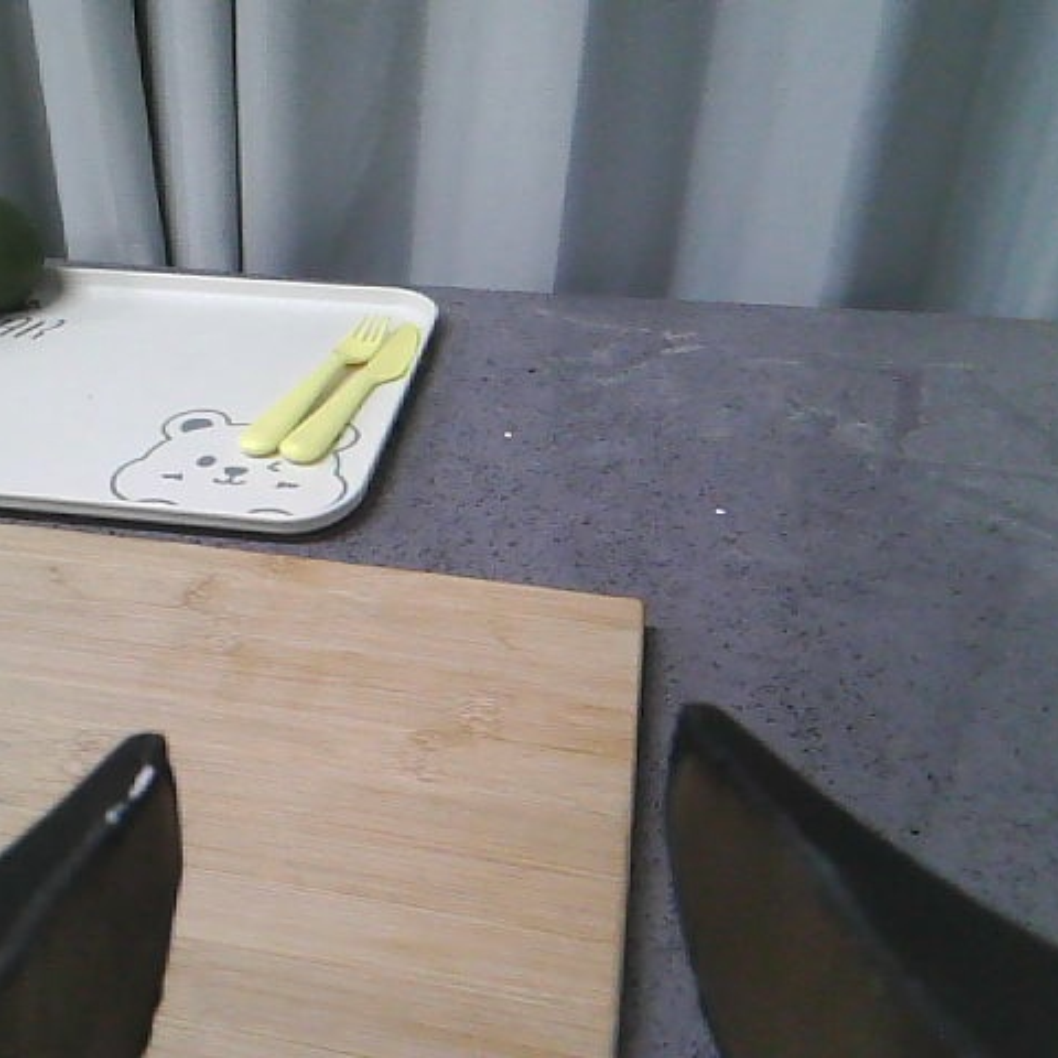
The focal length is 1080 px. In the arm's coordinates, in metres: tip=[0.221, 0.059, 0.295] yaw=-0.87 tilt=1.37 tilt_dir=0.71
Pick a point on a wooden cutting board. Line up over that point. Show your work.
Wooden cutting board: at (404, 748)
Spot straight below the gripper: below the picture
Offset right in the picture ~ -0.016 m
Offset up in the picture ~ 0.177 m
Picture right, in the arm's axes = (cos(yaw), sin(yaw)) = (cos(-0.87), sin(-0.87)) = (0.645, -0.764)
Picture up, in the arm's axes = (-sin(yaw), cos(yaw)) = (0.764, 0.645)
Move = offset right * picture right + offset up * picture up = -0.016 * (0.645, -0.764) + 0.177 * (0.764, 0.645) = (0.125, 0.126) m
Goal = tip + move = (0.221, 0.059) + (0.125, 0.126) = (0.346, 0.185) m
Distance to move = sqrt(0.125**2 + 0.126**2) = 0.177 m
Lined up to begin with (within 0.02 m)? 0.177 >= 0.02, so no
